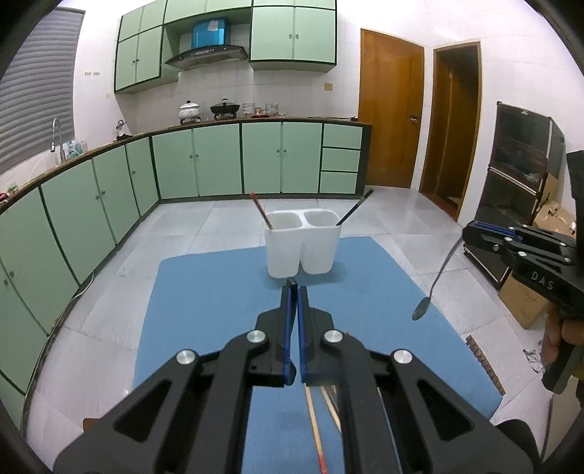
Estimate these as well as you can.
[request] Distance from camera: which is greater, the point at x=209, y=173 or the wooden door @ x=391, y=124? Answer in JSON.
[reply] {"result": "wooden door @ x=391, y=124"}
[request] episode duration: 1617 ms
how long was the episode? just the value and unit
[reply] 1617 ms
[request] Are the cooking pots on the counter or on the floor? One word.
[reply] Counter
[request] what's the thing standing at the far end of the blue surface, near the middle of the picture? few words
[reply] white two-compartment holder
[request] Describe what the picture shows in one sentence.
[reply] A kitchen with green cabinets and a tiled floor, where black grippers are seen over a blue mat with a white holder and some thin sticks on it.
[request] I'm trying to tell which is farther from the camera, the blue mat @ x=204, y=292 or the point at x=315, y=193. Answer in JSON.
[reply] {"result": "point at x=315, y=193"}
[request] Can you tell if the point at x=391, y=122 is more than 1 m away from the camera? Answer in JSON.
[reply] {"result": true}
